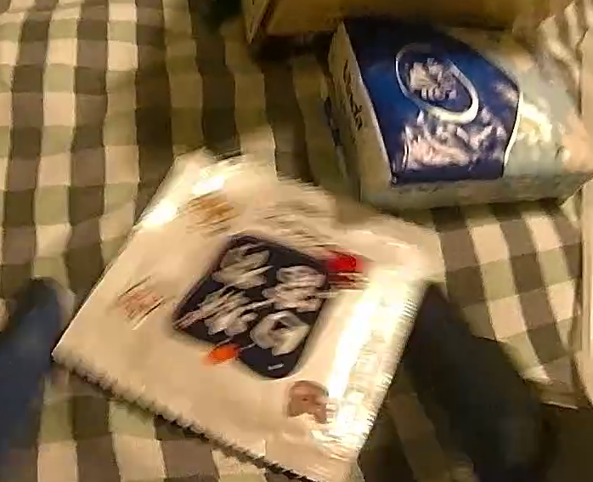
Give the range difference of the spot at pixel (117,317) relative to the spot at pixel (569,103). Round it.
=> -0.02m
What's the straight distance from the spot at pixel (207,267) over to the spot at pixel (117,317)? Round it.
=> 0.02m
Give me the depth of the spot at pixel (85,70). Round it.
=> 0.13m
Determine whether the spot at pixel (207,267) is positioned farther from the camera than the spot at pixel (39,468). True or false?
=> true
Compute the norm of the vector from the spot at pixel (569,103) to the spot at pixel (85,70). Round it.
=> 0.13m
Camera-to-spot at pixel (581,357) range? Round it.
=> 0.11m
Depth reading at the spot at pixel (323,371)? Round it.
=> 0.10m
